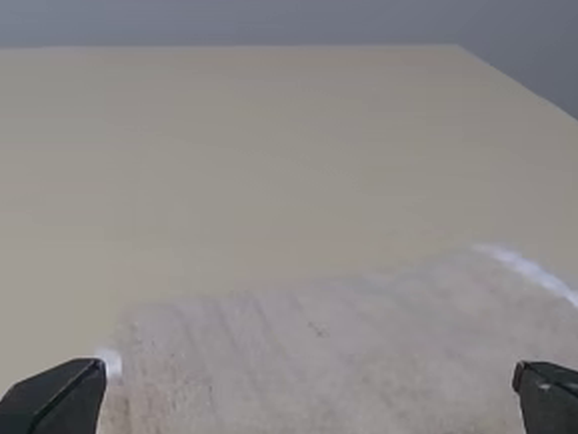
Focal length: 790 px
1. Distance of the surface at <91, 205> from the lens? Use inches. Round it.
Close to 21 in.
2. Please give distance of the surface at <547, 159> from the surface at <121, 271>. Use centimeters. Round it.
38 cm
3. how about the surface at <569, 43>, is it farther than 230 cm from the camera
No.
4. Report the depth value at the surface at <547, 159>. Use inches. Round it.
26 in.
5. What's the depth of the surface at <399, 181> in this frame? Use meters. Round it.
Depth: 0.59 m.
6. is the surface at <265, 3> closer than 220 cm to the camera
Yes.
